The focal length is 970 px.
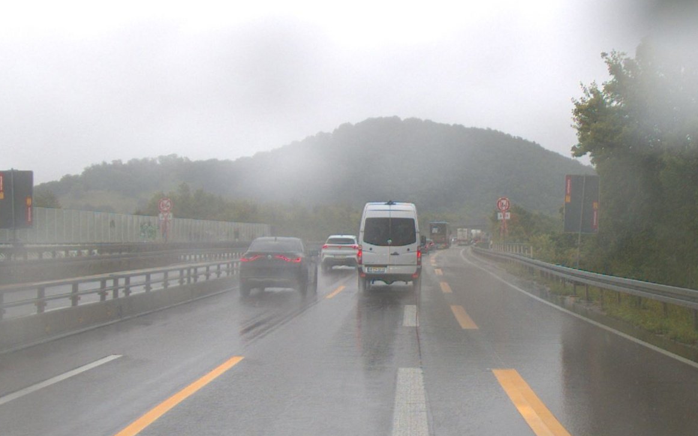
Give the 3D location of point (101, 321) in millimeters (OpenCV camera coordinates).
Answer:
(-4087, 1640, 16428)

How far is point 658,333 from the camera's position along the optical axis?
675 inches

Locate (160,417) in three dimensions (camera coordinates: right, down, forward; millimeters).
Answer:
(-1710, 1728, 8959)

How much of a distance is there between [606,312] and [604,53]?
15.3m

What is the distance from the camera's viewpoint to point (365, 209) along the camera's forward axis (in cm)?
2890

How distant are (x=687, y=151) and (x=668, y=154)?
1.20 meters

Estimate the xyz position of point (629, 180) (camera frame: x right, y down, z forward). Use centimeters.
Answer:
(1051, -135, 3557)

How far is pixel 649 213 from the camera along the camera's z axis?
3537 cm

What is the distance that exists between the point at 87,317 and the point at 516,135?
3982cm

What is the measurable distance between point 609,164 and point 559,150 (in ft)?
50.0

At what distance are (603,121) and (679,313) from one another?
17107mm

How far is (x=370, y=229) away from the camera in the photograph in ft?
94.8

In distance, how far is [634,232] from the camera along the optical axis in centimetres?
3699

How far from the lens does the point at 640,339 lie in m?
15.5

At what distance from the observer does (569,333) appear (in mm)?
52497

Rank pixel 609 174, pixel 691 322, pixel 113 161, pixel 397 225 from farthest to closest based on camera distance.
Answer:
1. pixel 113 161
2. pixel 609 174
3. pixel 397 225
4. pixel 691 322

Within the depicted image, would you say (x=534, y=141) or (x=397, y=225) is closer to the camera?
(x=397, y=225)

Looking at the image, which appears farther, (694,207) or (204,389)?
(694,207)

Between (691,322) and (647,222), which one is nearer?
(691,322)

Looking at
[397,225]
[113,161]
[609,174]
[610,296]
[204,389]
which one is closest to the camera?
[204,389]

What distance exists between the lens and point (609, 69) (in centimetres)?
3426

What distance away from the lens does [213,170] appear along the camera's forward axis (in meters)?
53.4

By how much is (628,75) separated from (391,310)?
14935 mm
